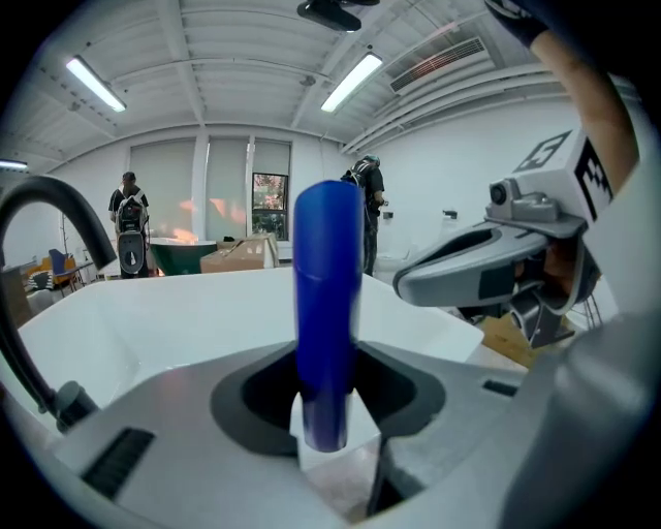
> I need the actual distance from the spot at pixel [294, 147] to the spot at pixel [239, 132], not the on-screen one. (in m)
1.14 m.
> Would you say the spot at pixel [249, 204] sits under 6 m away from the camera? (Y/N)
Y.
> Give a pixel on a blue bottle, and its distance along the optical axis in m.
[327, 310], 0.08 m
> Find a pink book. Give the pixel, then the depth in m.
The camera can't see the pink book from here.
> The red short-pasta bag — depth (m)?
I can't see the red short-pasta bag here.
